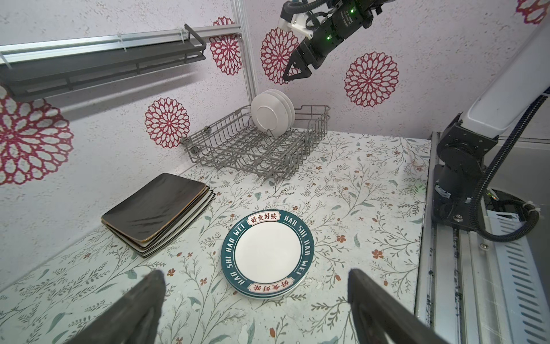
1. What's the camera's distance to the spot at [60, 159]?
0.510m
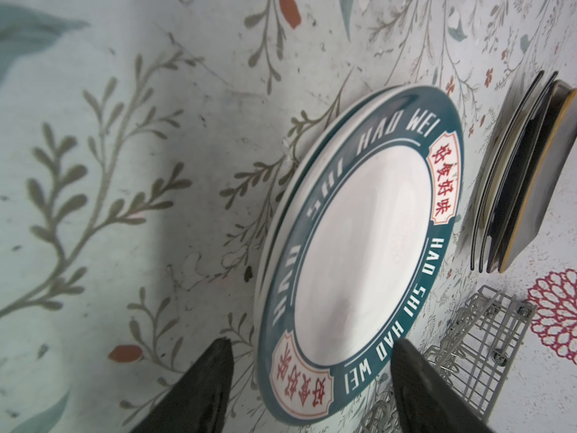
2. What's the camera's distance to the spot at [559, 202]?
0.423m
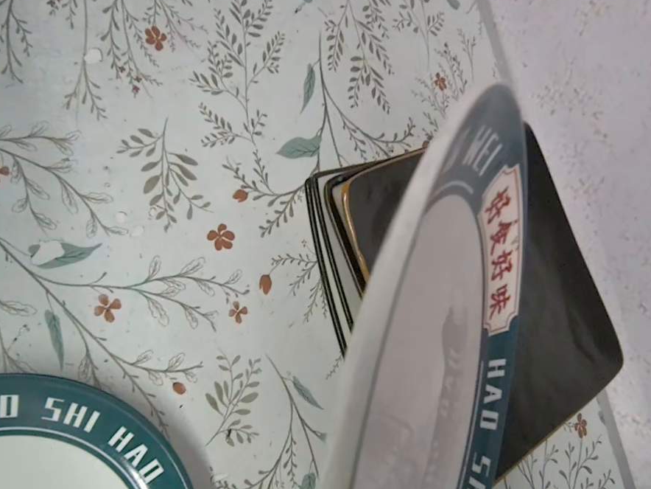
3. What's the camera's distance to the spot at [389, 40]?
0.443m
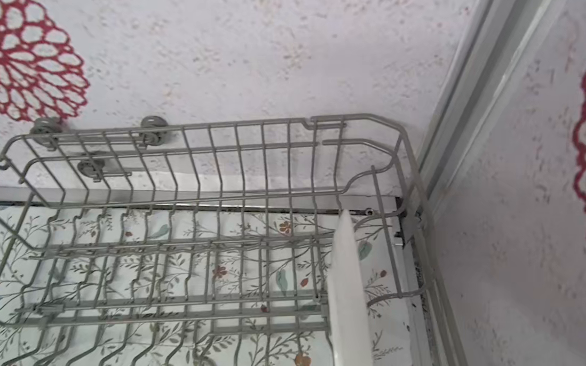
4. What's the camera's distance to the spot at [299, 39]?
0.343m
